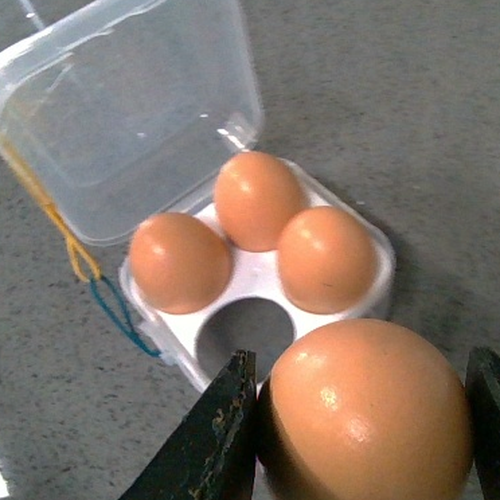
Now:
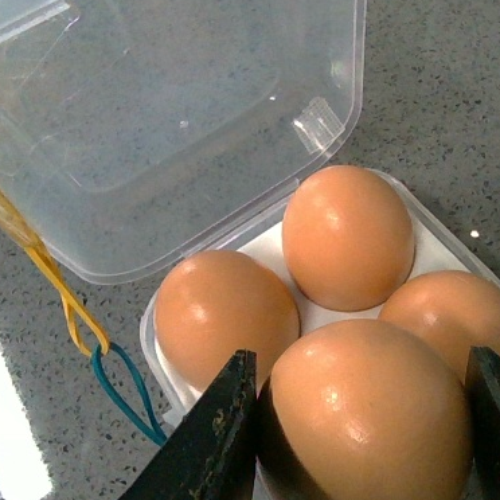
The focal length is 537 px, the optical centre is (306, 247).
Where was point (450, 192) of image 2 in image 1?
[343, 177]
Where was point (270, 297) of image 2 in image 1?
[206, 238]
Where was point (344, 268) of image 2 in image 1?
[253, 214]
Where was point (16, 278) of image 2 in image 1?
[22, 272]
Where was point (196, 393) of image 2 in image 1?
[161, 308]
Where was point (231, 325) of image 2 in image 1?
[179, 254]
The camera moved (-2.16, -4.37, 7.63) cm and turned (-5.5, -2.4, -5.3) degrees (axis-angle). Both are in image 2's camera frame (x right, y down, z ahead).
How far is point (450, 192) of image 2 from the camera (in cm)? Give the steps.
Same point in image 1: (343, 177)
Lens distortion: small
Without the rotation = (343, 177) rotated by (5.5, 2.4, 5.3) degrees = (375, 128)
Parallax in x = 375 − 450 = -75 px
Pixels from centre = 375 − 306 = 69 px
Depth = (focal length × move right − pixels from centre × move ahead) / parallax = (537 × (-2.16) − 69 × 7.63) / (-75) = (-1159.92 − 526.47) / (-75) = -1686.39 / (-75) = 22.5 cm
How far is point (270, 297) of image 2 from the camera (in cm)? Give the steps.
Same point in image 1: (206, 238)
Lens distortion: small
Without the rotation = (206, 238) rotated by (5.5, 2.4, 5.3) degrees = (232, 178)
Parallax in y = 178 − 297 = -119 px
Pixels from centre = 178 − 247 = -69 px
Depth = (focal length × move down − pixels from centre × move ahead) / parallax = (537 × (-4.37) − (-69) × 7.63) / (-119) = (-2346.69 − (-526.47)) / (-119) = -1820.22 / (-119) = 15.3 cm
